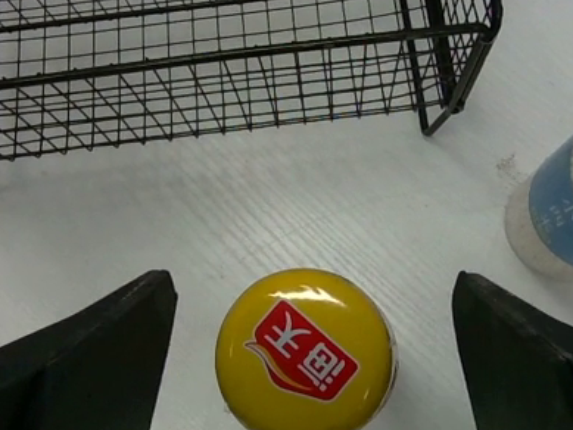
the spot at pixel (535,9) z-depth (cm) ... 32.1
the spot at pixel (335,282) to the yellow cap at pixel (305,357) straight line (cm) ... 1.5
the spot at pixel (248,199) or the yellow cap at pixel (305,357) nearer camera ... yellow cap at pixel (305,357)
the spot at pixel (55,426) z distance from camera (cm) ... 8.6
farther from lens, the spot at pixel (335,282) or the spot at pixel (282,125) ... spot at pixel (282,125)
the spot at pixel (520,283) z distance from camera (cm) ... 28.6
